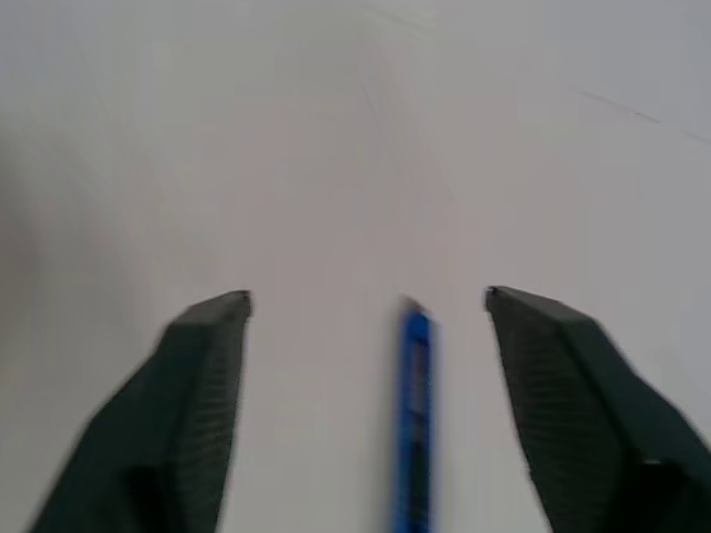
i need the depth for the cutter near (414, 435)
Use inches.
Close to 7.3 inches.
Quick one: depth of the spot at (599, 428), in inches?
It's 2.5 inches away.
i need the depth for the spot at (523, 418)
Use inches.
Close to 3.3 inches.
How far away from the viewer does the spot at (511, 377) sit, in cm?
Estimated at 9.3 centimeters.
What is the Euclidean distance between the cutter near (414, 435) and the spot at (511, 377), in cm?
My estimate is 10.2 centimeters.
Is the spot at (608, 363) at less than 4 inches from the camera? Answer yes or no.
yes
